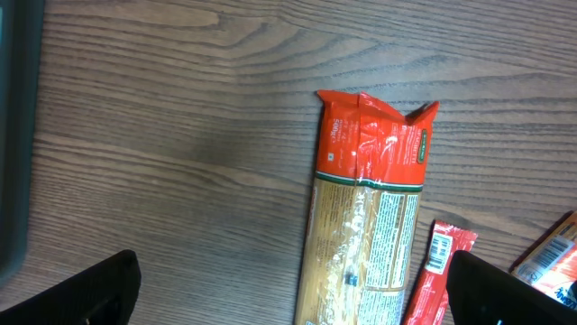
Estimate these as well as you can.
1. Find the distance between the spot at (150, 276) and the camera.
~0.263 metres.
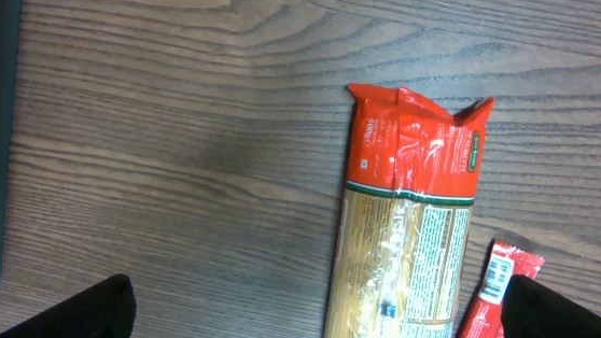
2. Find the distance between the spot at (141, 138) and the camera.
~0.251 metres.
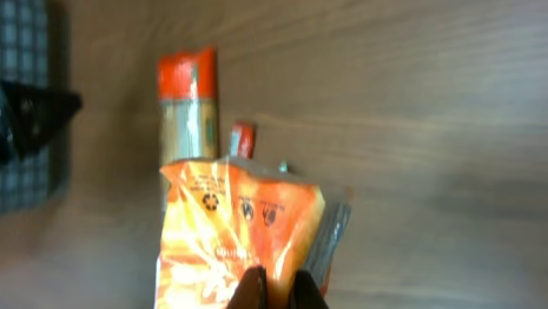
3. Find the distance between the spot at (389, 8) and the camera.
~0.368 metres.
